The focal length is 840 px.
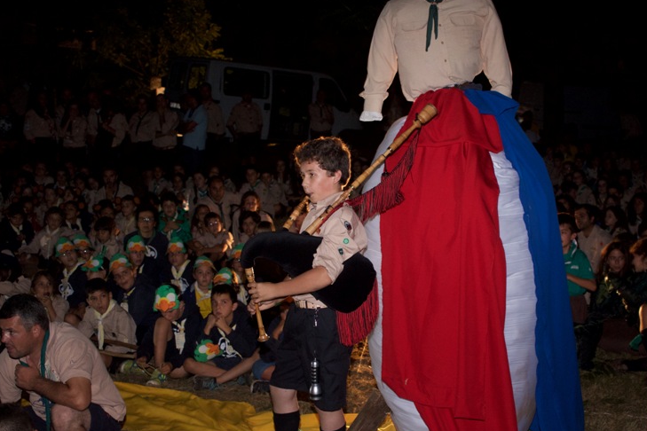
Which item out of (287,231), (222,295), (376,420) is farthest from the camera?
(222,295)

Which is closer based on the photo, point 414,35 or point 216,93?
point 414,35

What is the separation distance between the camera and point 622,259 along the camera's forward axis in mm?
6997

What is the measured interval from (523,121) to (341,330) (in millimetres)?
11953

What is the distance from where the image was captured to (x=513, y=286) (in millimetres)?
4255

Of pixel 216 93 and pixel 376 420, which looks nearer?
pixel 376 420

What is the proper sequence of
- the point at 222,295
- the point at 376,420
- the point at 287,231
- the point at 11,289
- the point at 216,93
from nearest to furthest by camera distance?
the point at 287,231
the point at 376,420
the point at 222,295
the point at 11,289
the point at 216,93

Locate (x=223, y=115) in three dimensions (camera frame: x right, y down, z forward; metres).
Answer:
(-1.83, -1.83, 15.50)

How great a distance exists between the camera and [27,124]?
1429 cm

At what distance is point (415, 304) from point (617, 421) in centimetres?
205

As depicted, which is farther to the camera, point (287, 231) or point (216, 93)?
point (216, 93)

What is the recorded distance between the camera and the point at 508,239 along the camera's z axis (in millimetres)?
4269

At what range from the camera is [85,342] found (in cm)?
442

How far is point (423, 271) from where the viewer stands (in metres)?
4.23

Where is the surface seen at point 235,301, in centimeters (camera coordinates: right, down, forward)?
(-70, 69, 668)

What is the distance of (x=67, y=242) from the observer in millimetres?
8099

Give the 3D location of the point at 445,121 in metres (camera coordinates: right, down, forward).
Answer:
(0.63, -0.49, 4.30)

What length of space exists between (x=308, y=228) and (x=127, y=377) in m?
3.24

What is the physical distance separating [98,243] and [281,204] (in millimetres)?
3796

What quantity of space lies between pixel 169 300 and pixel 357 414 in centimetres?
211

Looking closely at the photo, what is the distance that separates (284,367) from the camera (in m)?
4.21

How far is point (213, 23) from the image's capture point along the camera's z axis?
2404cm

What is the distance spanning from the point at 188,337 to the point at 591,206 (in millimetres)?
4371
